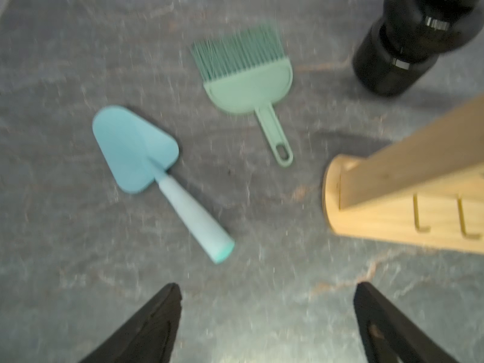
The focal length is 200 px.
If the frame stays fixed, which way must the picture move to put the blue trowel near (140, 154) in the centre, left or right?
right
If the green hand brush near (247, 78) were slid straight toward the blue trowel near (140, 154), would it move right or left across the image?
left
